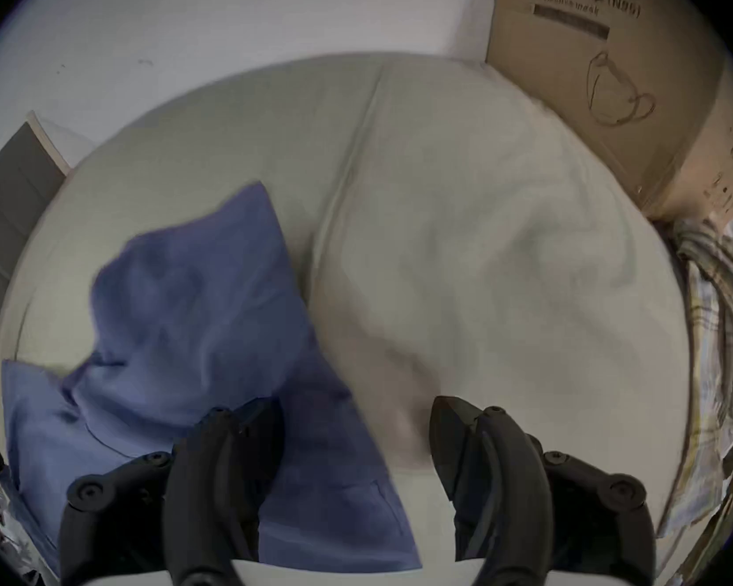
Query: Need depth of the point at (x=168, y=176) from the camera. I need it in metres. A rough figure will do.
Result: 0.19 metres from the camera.
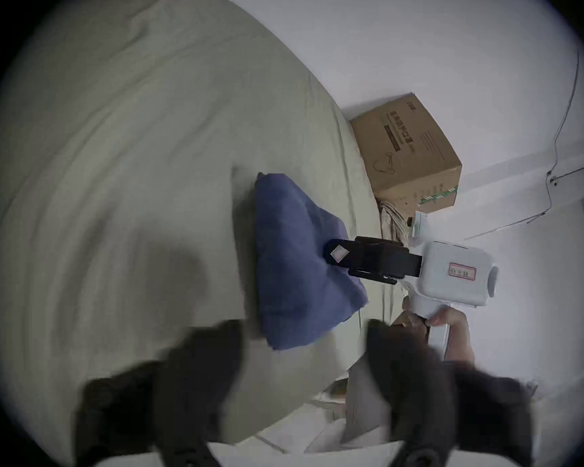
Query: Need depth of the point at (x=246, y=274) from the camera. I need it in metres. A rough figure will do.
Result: 0.17 metres from the camera.
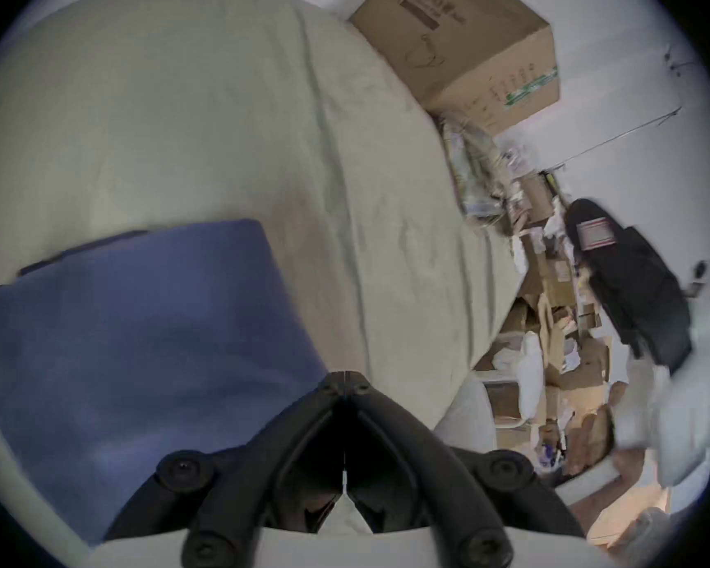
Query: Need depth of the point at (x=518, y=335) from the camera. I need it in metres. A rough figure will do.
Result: 0.73 metres from the camera.
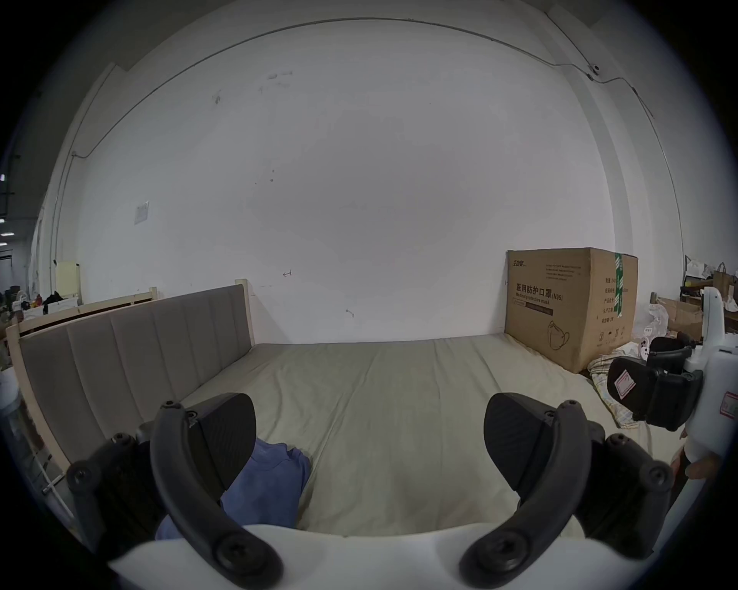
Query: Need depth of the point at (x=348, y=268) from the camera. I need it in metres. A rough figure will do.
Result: 1.12 metres from the camera.
